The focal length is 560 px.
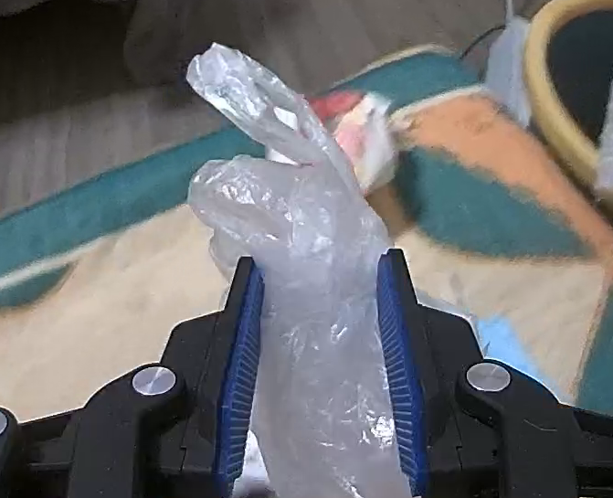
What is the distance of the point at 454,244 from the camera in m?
0.321

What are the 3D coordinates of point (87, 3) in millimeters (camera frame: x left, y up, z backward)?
(397, 420, -876)

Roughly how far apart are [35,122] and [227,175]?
0.726 meters

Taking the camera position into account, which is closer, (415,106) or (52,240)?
(52,240)

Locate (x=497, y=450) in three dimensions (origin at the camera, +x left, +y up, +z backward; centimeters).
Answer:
(-2.5, -2.8, -7.0)

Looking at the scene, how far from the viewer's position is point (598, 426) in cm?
7.4

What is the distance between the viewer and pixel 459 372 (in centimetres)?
8.2

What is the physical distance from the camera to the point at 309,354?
0.388ft

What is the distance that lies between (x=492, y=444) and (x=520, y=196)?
283 millimetres

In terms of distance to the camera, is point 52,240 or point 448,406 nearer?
point 448,406

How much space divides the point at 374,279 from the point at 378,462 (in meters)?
0.040

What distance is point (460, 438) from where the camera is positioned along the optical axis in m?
0.073

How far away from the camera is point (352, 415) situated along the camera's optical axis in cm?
11.5

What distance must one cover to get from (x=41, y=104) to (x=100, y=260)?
21.14 inches

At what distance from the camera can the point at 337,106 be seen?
1.109 feet

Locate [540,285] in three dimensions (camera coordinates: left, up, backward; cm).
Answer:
(-13.1, -2.5, -29.9)

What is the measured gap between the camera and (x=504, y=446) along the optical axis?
0.067m

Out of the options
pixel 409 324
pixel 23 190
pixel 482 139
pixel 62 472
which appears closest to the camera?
pixel 62 472

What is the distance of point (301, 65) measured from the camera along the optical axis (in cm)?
74.7

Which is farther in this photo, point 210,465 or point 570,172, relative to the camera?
point 570,172

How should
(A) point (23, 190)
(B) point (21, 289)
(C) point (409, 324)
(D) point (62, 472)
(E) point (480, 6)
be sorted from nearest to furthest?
(D) point (62, 472), (C) point (409, 324), (B) point (21, 289), (A) point (23, 190), (E) point (480, 6)

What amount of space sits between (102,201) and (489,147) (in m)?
0.255

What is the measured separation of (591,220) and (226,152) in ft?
0.775
